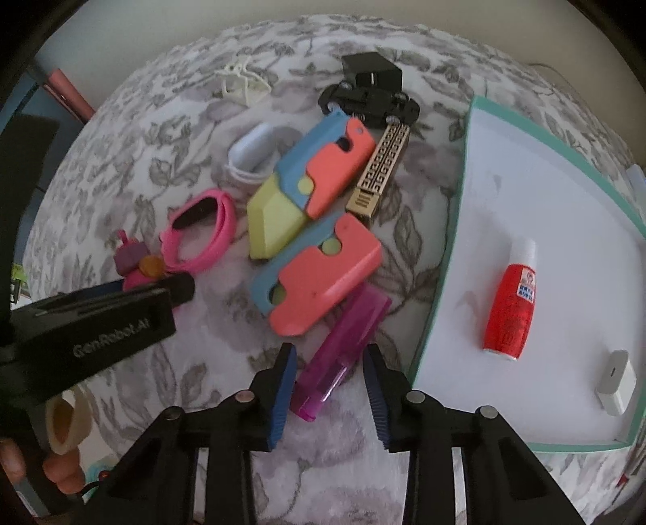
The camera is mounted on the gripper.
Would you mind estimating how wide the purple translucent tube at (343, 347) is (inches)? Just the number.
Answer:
0.8
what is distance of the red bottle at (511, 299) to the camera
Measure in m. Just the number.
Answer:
0.108
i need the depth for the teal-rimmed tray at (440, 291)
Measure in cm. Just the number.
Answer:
10.6
